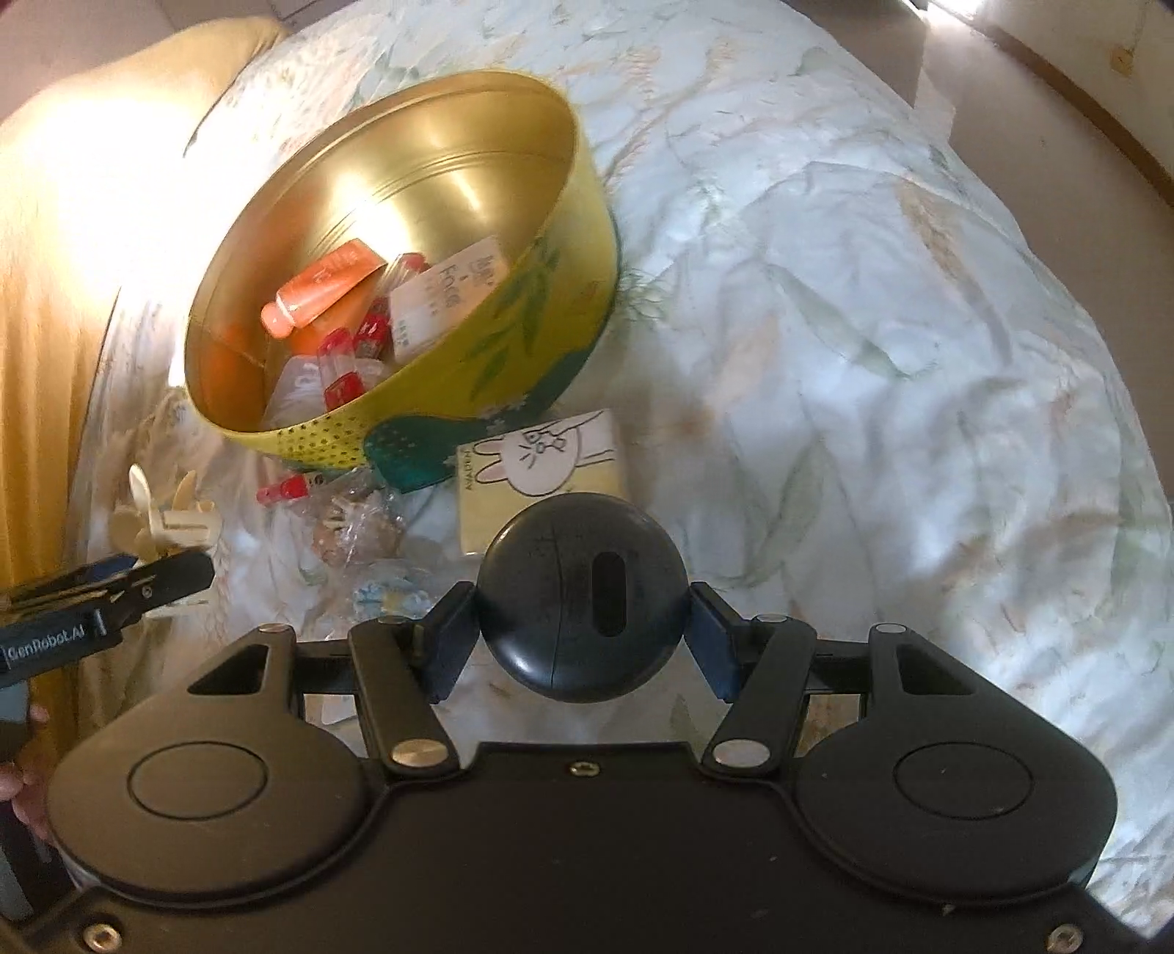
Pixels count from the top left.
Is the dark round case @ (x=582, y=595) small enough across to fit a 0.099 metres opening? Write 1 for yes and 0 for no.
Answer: 1
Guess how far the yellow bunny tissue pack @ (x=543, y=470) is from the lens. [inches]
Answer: Roughly 9.0 inches.
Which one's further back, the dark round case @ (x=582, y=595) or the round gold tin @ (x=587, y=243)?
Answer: The round gold tin.
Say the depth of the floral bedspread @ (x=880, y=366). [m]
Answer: Roughly 0.227 metres.
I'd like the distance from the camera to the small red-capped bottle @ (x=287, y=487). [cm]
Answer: Roughly 24.4 centimetres.
